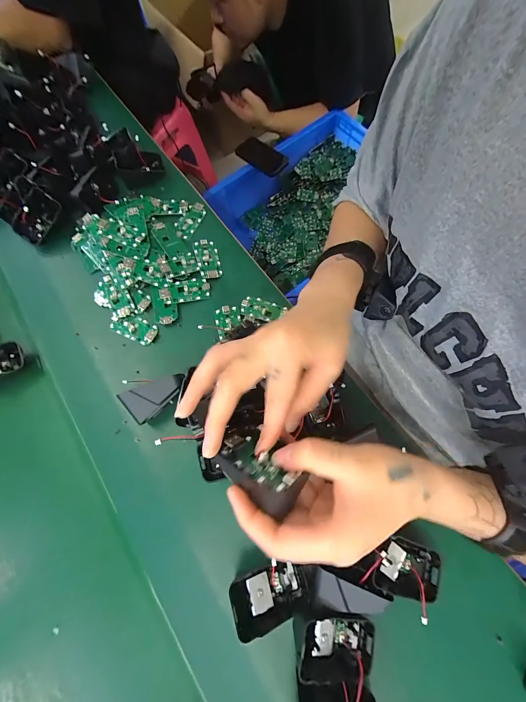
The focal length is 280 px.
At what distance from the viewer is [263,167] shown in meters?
0.821

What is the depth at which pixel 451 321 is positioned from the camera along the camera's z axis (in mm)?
241

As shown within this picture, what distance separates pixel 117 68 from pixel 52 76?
24.2cm

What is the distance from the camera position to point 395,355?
357 mm

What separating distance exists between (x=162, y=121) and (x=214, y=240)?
0.718m

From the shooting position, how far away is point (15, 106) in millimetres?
402

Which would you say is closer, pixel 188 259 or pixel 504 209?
pixel 504 209

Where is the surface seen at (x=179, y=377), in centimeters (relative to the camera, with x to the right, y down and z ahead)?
(-9.2, 2.9, 30.9)

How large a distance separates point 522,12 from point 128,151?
18.03 inches

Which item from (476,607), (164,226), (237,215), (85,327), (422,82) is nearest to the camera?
(422,82)

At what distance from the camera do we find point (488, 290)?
0.677 feet

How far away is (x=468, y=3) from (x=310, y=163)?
0.804m

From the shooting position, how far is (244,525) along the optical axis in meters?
0.179

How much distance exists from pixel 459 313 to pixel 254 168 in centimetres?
76.9

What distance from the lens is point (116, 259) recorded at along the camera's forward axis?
384 mm

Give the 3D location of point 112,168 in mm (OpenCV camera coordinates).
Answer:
(-230, -279, 434)

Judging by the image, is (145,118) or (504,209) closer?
(504,209)

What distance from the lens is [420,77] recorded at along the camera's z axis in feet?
0.672

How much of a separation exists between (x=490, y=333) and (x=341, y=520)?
177 millimetres

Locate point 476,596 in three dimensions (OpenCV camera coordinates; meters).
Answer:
(0.217, 0.249, 0.288)

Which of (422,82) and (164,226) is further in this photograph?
(164,226)

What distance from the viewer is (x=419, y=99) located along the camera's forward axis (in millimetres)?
209

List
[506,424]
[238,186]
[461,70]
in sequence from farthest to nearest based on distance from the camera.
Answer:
1. [238,186]
2. [506,424]
3. [461,70]
